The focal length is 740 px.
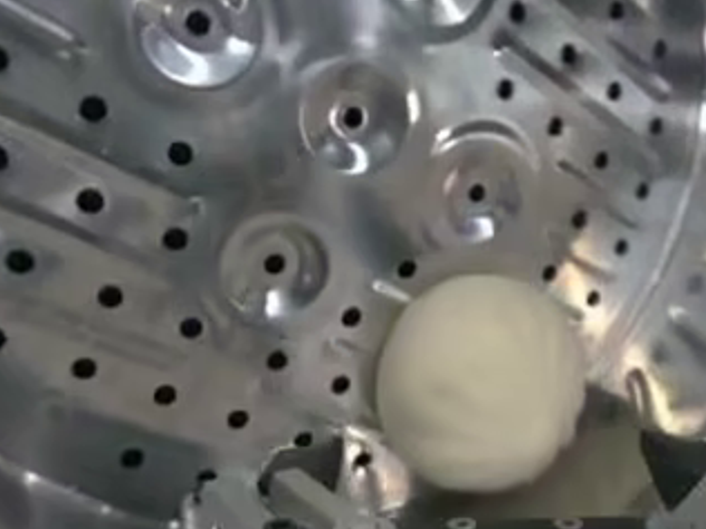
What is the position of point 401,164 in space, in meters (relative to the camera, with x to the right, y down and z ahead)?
(0.016, -0.032, 0.240)

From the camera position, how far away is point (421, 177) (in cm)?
24.3

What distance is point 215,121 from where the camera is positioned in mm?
219

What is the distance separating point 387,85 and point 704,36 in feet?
0.423

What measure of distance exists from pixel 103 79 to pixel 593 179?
0.547 ft

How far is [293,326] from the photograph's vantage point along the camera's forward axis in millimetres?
244

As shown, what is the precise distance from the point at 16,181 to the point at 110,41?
0.044 metres

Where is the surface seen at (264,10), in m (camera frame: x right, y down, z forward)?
(-0.024, -0.071, 0.214)

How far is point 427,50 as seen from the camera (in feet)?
0.763

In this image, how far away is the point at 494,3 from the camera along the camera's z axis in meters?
0.236

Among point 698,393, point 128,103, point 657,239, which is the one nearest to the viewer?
point 128,103

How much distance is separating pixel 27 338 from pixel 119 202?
0.046 m

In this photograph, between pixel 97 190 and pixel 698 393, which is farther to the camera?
pixel 698 393

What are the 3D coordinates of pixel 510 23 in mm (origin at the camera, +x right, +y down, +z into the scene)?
(52, -79, 239)

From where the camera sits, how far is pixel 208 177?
222 millimetres

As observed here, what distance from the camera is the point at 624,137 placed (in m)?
0.267

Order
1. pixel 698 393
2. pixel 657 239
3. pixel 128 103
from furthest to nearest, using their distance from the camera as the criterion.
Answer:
pixel 657 239 > pixel 698 393 > pixel 128 103

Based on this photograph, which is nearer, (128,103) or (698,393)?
(128,103)

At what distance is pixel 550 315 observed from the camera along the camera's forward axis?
0.242 meters

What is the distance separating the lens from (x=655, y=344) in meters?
0.270

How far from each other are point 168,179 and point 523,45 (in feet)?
0.400

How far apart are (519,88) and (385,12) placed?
0.054m

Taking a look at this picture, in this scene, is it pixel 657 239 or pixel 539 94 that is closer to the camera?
pixel 539 94
